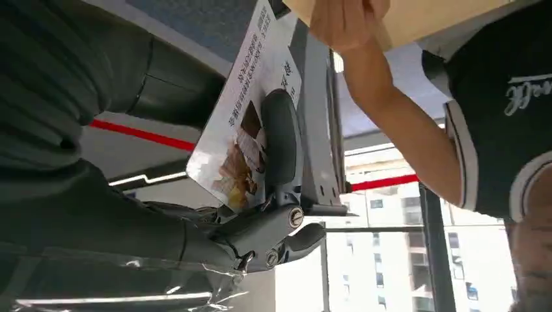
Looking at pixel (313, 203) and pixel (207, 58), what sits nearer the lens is pixel (313, 203).
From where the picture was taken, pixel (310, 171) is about 4.0 feet away.
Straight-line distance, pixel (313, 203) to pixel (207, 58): 4.5 feet.
